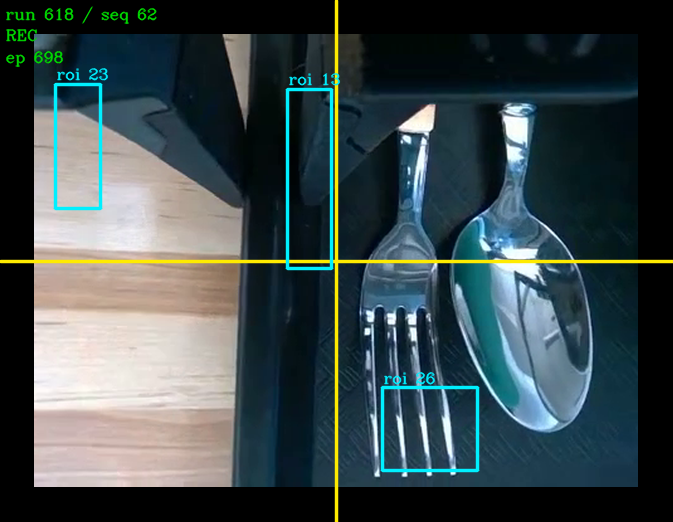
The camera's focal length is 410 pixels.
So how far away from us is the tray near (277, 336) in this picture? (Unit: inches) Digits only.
4.0
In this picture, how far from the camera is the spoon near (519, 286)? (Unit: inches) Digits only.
4.5
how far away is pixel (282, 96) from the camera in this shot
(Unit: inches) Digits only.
3.9
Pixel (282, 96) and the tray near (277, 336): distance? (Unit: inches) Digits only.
2.3
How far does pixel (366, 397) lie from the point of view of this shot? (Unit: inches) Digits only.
4.6
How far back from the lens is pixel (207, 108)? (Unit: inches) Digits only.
2.8
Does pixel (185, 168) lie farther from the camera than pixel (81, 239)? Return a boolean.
false
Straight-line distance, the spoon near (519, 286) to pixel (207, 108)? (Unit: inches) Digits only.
3.6
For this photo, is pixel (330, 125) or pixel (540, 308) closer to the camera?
pixel (330, 125)
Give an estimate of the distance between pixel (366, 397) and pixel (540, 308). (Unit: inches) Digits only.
2.1
